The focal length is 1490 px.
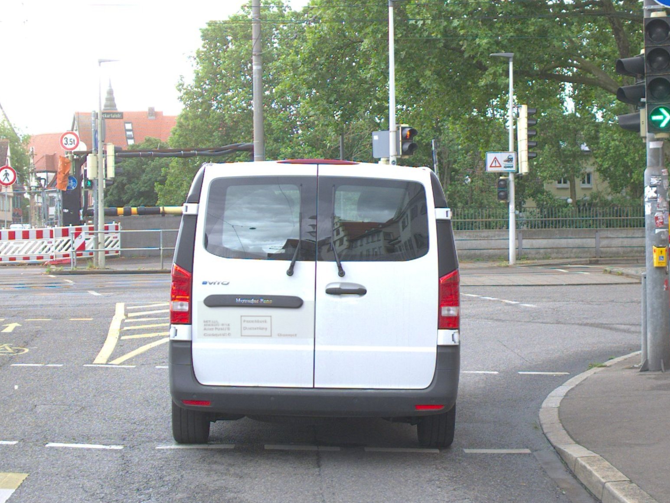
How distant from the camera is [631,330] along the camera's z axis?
19.5 metres

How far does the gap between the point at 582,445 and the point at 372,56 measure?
37140mm

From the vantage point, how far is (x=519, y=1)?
1599 inches

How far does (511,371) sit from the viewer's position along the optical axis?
14.8 m

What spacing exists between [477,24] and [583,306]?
16.7 meters

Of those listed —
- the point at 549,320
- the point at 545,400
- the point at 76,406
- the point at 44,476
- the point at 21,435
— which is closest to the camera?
the point at 44,476

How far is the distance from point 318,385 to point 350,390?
19cm

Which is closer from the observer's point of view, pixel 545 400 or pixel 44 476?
pixel 44 476

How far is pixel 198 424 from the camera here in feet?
30.1

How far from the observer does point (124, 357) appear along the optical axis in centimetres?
1520

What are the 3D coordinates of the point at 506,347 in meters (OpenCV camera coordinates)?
(1.94, 1.08, 16.88)

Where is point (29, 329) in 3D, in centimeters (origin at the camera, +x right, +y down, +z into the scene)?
(-378, 95, 1833)

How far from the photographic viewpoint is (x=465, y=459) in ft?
29.3

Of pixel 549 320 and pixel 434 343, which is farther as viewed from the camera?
pixel 549 320

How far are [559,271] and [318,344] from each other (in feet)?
77.2

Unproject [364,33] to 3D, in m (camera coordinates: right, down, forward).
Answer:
(0.93, -6.86, 47.10)

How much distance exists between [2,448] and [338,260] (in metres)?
2.53

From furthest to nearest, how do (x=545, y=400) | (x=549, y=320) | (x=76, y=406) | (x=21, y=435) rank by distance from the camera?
1. (x=549, y=320)
2. (x=545, y=400)
3. (x=76, y=406)
4. (x=21, y=435)

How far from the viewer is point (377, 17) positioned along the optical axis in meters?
43.2

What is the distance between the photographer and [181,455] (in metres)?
9.40

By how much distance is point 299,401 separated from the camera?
28.5ft

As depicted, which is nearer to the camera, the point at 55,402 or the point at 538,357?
the point at 55,402

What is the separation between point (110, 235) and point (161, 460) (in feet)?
108
